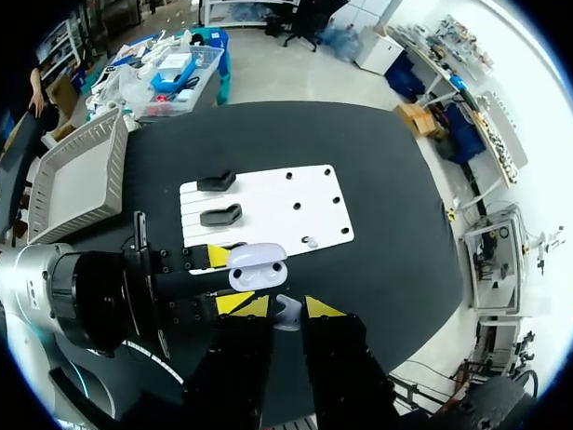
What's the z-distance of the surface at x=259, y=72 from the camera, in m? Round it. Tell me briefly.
Estimated at 1.55 m.
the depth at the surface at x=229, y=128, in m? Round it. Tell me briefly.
It's roughly 0.38 m from the lens.
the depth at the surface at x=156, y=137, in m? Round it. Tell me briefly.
Close to 0.34 m.
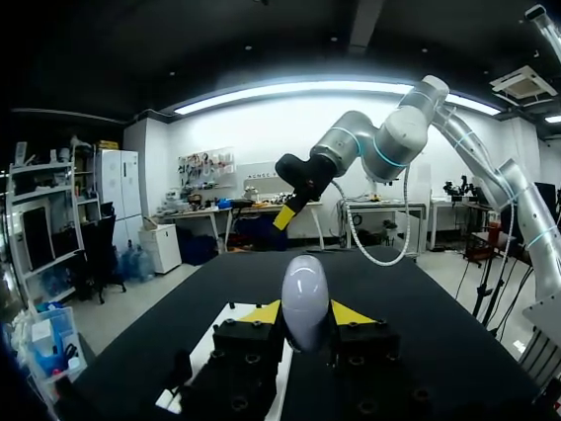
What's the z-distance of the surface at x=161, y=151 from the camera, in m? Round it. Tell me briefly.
Estimated at 3.41 m.
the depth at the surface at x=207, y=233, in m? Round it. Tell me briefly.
It's roughly 3.29 m from the lens.
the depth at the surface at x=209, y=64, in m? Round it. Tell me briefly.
Close to 2.67 m.
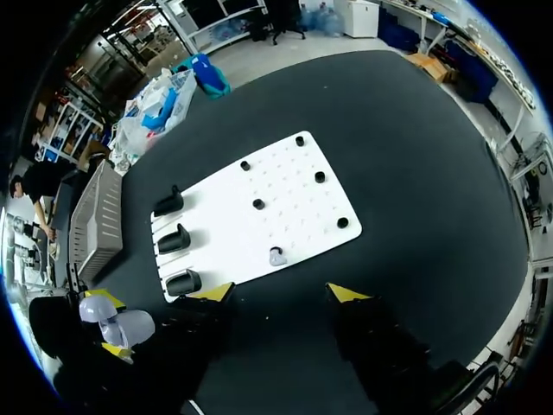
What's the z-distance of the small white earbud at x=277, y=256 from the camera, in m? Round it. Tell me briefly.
Estimated at 0.19 m.
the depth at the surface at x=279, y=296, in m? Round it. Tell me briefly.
It's roughly 0.20 m from the lens.
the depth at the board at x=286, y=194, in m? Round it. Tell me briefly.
Close to 0.22 m.
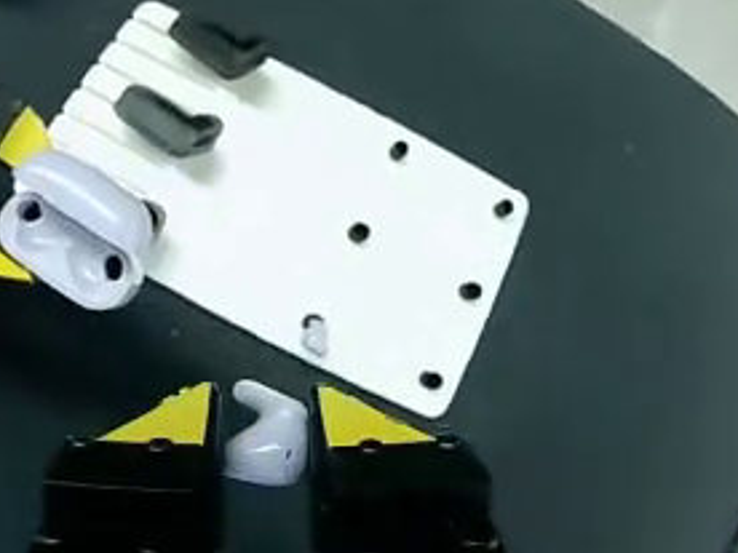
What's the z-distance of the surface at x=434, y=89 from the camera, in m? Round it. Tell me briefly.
Estimated at 0.38 m.
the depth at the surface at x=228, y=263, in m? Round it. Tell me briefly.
It's roughly 0.32 m from the lens.
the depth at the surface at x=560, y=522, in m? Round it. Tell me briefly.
Close to 0.37 m.
